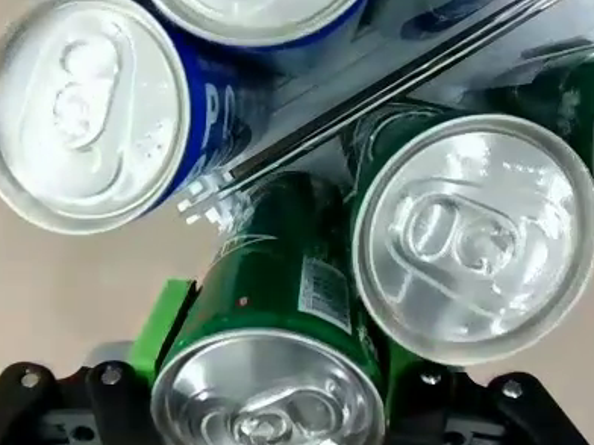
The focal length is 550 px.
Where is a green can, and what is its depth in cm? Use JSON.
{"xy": [268, 383], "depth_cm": 9.5}
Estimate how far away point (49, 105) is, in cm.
10.8
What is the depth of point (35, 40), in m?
0.11
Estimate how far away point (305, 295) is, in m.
0.11
